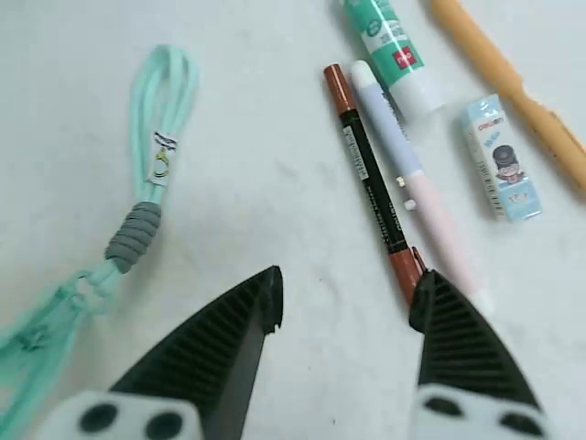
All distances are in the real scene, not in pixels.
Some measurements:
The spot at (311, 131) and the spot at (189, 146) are 67 millimetres apart.
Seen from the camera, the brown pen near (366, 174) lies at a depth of 210 millimetres.
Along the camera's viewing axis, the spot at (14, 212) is 237 millimetres out.
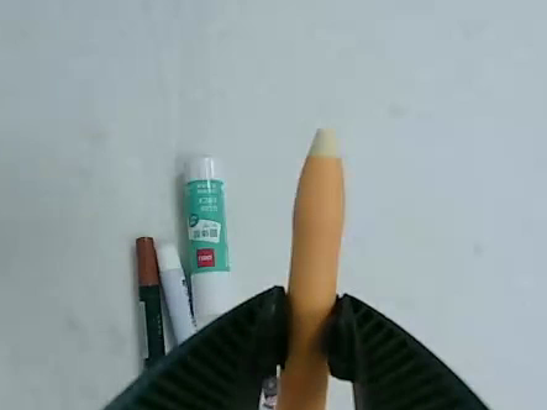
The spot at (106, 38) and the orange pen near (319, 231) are 223 millimetres apart.
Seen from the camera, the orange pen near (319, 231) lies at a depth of 130 millimetres.
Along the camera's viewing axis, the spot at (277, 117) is 317 millimetres out.
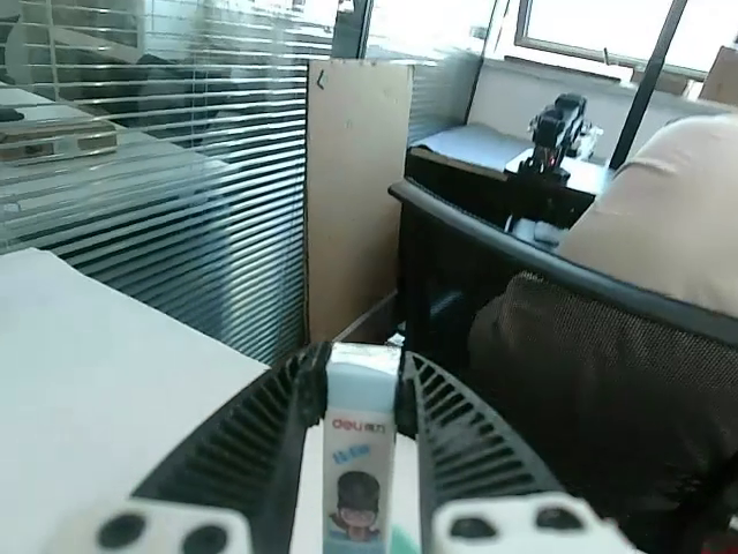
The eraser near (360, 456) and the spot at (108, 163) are 756 millimetres apart.
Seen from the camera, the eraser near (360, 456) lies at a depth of 132 millimetres.
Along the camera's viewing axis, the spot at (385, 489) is 135 millimetres out.
